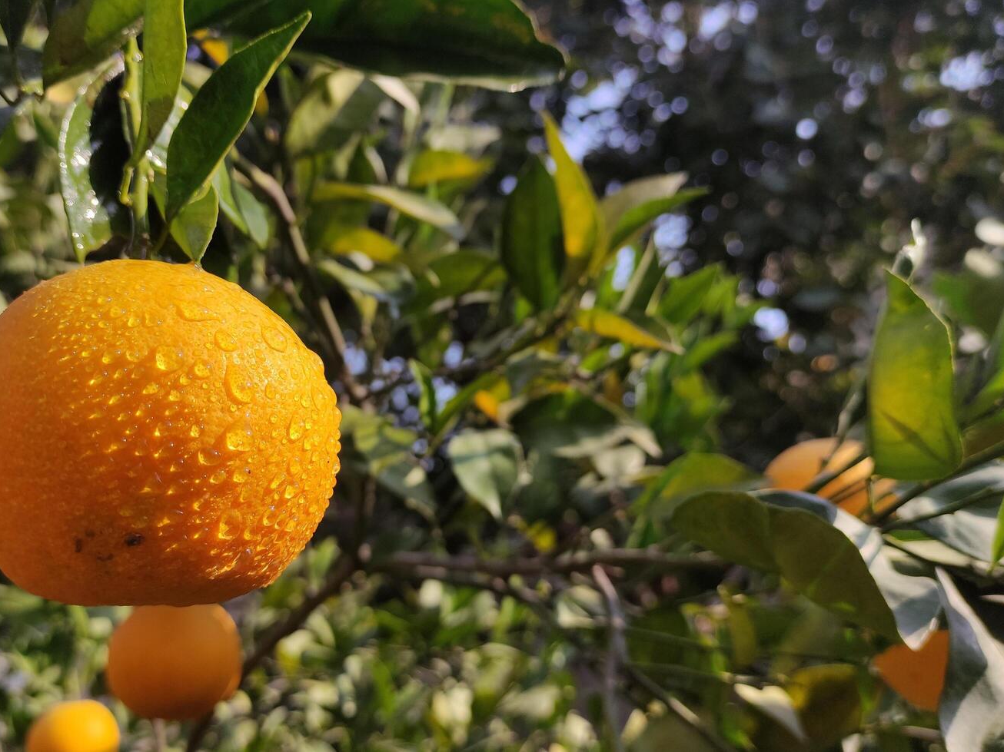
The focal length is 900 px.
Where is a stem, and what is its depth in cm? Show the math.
Position in the image: (310, 277)
Endpoints: (243, 160), (360, 403)
Size in pixels = sqrt((360 - 243)^2 + (403 - 160)^2) = 270 px
Actual size ≈ 10.0 cm
Depth = focal length * actual size / size in pixels = 900 * 10.0 / 270 = 33.3 cm
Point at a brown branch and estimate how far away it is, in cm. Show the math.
Position in the image: (548, 562)
Endpoints: (374, 565), (719, 560)
Size in pixels = sqrt((719 - 374)^2 + (565 - 560)^2) = 345 px
Actual size ≈ 14.3 cm
Depth = focal length * actual size / size in pixels = 900 * 14.3 / 345 = 37.3 cm
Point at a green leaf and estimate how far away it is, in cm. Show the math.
Position in the image: (812, 554)
Endpoints: (687, 501), (935, 611)
Size in pixels = sqrt((935 - 687)^2 + (611 - 501)^2) = 271 px
Actual size ≈ 6.7 cm
Depth = focal length * actual size / size in pixels = 900 * 6.7 / 271 = 22.3 cm
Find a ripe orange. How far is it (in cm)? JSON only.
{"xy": [141, 437], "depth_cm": 16.7}
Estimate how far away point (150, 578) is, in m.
0.176
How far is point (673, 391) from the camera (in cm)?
42.2
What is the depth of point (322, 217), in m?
0.343
